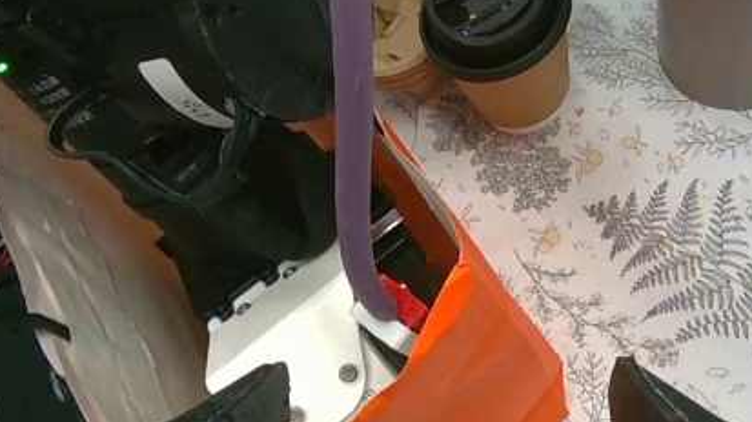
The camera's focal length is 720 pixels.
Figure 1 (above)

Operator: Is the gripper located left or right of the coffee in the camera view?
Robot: left
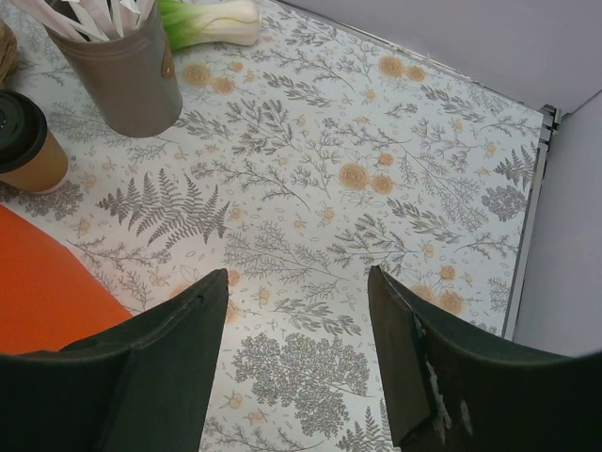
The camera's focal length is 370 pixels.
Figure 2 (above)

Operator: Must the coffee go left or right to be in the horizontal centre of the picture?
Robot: right
